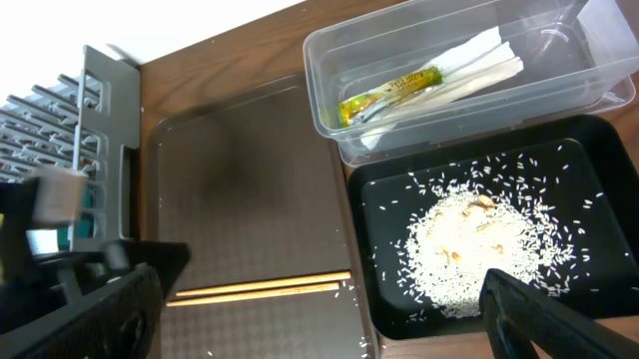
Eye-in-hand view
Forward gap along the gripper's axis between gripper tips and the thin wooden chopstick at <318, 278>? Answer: 23.2 cm
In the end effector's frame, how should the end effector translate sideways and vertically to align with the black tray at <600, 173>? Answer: right by 29.5 cm, down by 6.4 cm
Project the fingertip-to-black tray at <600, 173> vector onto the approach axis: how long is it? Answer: 23.8 cm
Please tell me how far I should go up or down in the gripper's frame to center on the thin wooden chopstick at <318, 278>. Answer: down by 20.1 cm
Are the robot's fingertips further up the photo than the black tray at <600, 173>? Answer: no
